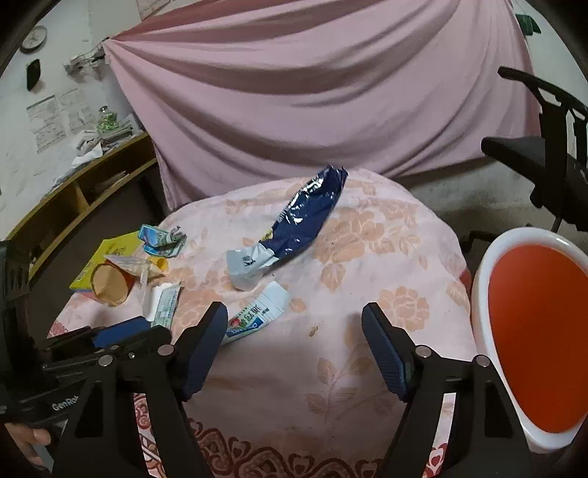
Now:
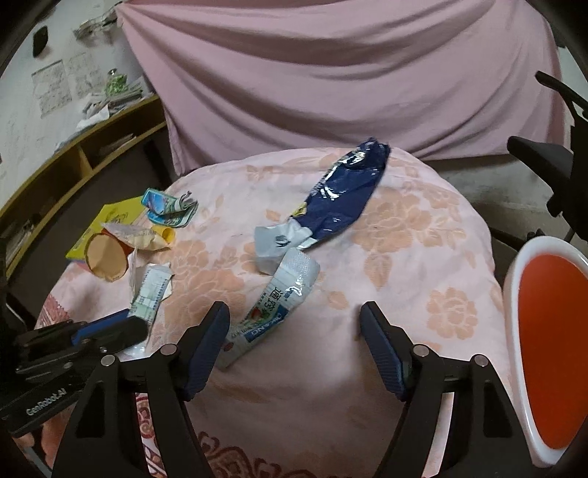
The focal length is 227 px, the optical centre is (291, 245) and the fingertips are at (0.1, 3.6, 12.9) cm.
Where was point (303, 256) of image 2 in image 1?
[270, 274]
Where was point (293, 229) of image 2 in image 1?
[258, 250]
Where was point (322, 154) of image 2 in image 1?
[289, 185]
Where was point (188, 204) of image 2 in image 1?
[178, 237]
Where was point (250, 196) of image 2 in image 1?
[229, 227]
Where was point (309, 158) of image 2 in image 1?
[278, 189]
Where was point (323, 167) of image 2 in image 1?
[289, 196]
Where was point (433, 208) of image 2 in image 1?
[388, 220]
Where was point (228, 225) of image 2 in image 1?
[212, 253]
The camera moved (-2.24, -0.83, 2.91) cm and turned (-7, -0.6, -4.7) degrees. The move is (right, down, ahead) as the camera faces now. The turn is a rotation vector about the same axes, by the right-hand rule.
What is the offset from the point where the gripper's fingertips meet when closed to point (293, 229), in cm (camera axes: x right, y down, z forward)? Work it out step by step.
Match in image 1: (258, 250)
Lens distortion: small
With the camera's turn undone = (258, 250) rotated by (7, 0.6, 4.7) degrees = (261, 220)
Parallax in x = 261 - 293 = -32 px
Pixels from centre = 261 - 291 = -30 px
Depth = (focal length * move right - pixels from centre * move ahead) / parallax = (227 * (-2.24) - (-30) * 2.91) / (-32) = (-508.48 - (-87.3)) / (-32) = -421.18 / (-32) = 13.2 cm
Right of the camera = (x - centre x) * depth / focal length = (293 - 291) * 13.2 / 227 = 0.1 cm
Down from the camera = (y - centre y) * depth / focal length = (229 - 245) * 13.2 / 227 = -0.9 cm
From the fingertips = (right, down, depth) - fingertips = (0.1, -0.9, 13.2) - (0.1, 3.6, 12.9) = (0.0, -4.5, 0.3) cm
Between the fingers? no
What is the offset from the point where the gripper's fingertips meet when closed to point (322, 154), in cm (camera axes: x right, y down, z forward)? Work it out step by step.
Match in image 1: (289, 185)
Lens distortion: too large to triangulate
Estimated depth ≈ 20.1 cm
Right of the camera ≈ 3.0 cm
Down from the camera ≈ -8.5 cm
From the fingertips = (right, down, depth) - fingertips = (3.0, -8.5, 20.1) - (0.1, 3.6, 12.9) = (2.9, -12.1, 7.2) cm
Between the fingers? no
